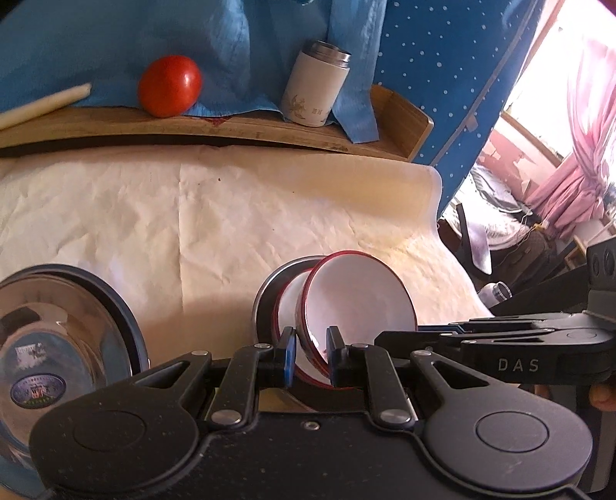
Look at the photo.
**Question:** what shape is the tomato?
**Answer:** round

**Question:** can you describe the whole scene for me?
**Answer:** a black gripper reaches over a surface covered in wrinkled cream-colored material, where red-rimmed white bowls sit in a darker metal dish and another shiny metal dish is on the left. behind them, a wooden ledge holds a red tomato, a pale stick-like object and a white bottle with a metallic lid in front of blue cloth. on the right there's a bright window with a pink curtain and some clutter.

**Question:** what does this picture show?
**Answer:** a black gripper in front of some red-rimmed white bowls on a cream-covered surface, with a tomato and a white bottle on a wooden ledge behind.

**Question:** Along the viewing direction, how far away is the point @ (400, 123)? (in mm) No need to be exact. Tell me briefly.
**Answer:** Maybe 396 mm.

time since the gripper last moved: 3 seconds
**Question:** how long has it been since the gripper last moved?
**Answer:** 3 seconds

